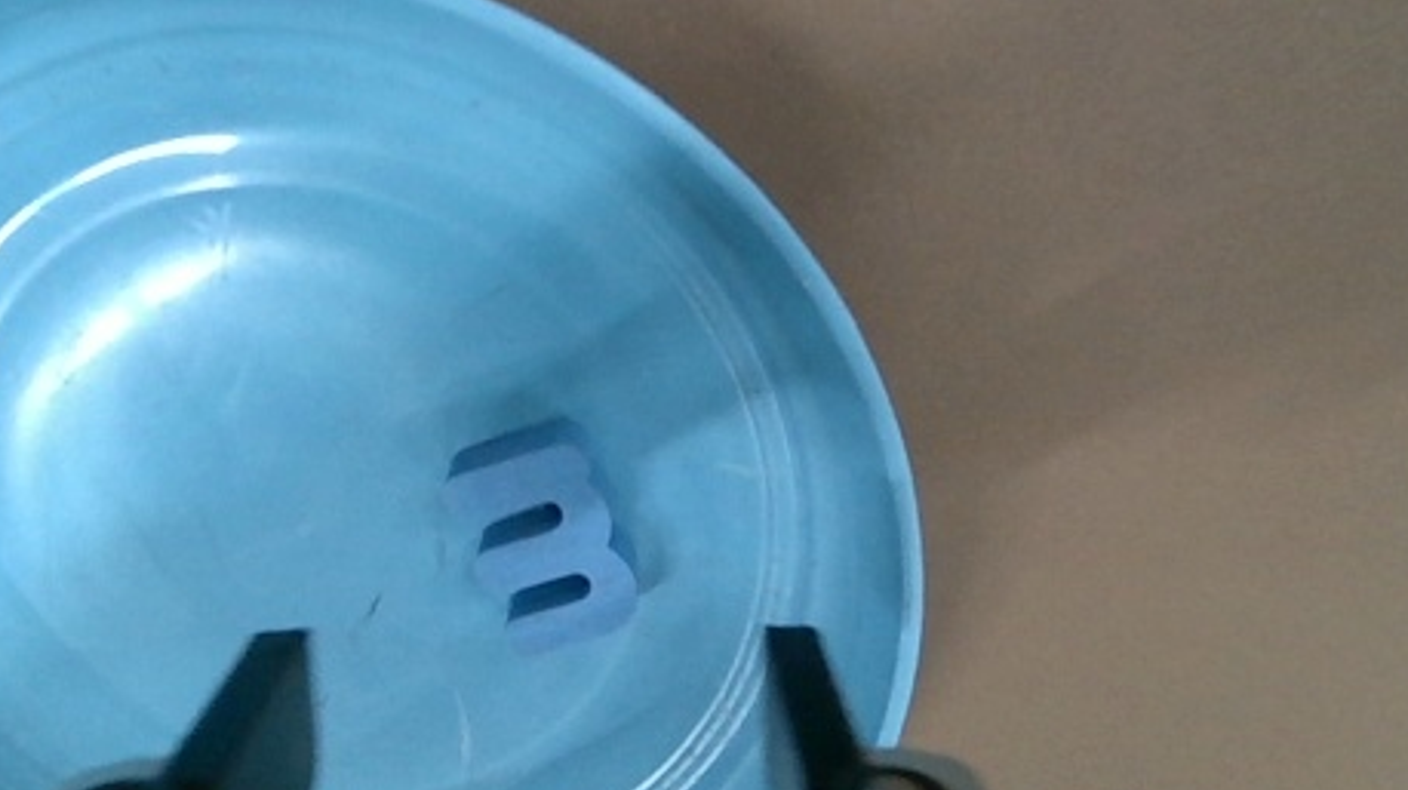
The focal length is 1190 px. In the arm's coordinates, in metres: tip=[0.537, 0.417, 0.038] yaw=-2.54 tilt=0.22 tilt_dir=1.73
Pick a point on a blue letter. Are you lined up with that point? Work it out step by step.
Blue letter: pixel (536, 542)
Going straight down, the gripper lands at: (561, 558)
Error right in the picture ~ -0.004 m
Error up in the picture ~ 0.003 m
Picture right, in the arm's axes = (cos(yaw), sin(yaw)) = (cos(-2.54), sin(-2.54)) = (-0.824, -0.566)
Picture up, in the arm's axes = (-sin(yaw), cos(yaw)) = (0.566, -0.824)
Move = error right * picture right + error up * picture up = -0.004 * (-0.824, -0.566) + 0.003 * (0.566, -0.824) = (0.005, 0.000) m
Target = tip + move = (0.537, 0.417) + (0.005, 0.000) = (0.542, 0.417) m
Length of the move = sqrt(0.005**2 + 0.000**2) = 0.005 m
Lined up (within 0.02 m)? 0.005 < 0.02, so yes
